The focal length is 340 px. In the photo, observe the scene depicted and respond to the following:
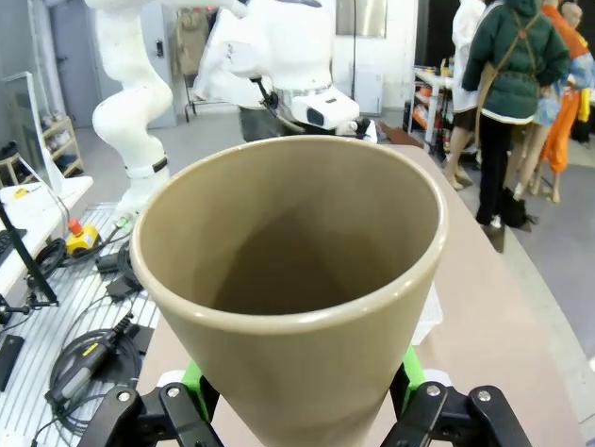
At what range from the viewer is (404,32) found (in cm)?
345.1

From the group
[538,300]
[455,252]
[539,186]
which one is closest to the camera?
[455,252]

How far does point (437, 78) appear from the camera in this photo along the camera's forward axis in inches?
102.03

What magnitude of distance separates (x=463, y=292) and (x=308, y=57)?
425mm

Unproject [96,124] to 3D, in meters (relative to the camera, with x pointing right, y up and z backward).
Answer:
(-0.447, 0.224, -0.655)

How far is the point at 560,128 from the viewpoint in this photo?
200.8 cm

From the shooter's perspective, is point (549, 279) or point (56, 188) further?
point (549, 279)

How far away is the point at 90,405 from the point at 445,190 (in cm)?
87.8

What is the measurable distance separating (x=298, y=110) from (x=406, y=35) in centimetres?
387.4

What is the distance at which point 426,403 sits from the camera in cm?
8.4

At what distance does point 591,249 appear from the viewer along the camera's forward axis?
1.774 meters

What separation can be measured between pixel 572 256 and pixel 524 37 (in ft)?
4.617

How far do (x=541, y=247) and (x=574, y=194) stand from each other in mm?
1137

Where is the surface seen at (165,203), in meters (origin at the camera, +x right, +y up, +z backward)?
(-0.039, 0.006, -0.097)

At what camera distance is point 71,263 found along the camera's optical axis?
29.31 inches

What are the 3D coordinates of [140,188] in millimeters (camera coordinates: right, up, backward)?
(-403, 94, -822)

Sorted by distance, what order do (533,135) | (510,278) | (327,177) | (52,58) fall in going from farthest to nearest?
1. (52,58)
2. (533,135)
3. (510,278)
4. (327,177)

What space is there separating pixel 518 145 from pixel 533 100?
527 mm

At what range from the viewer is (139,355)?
1.837 ft

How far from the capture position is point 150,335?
60.4 centimetres

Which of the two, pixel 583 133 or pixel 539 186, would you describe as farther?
pixel 583 133

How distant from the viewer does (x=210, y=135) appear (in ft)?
10.887

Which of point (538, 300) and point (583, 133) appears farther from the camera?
point (583, 133)
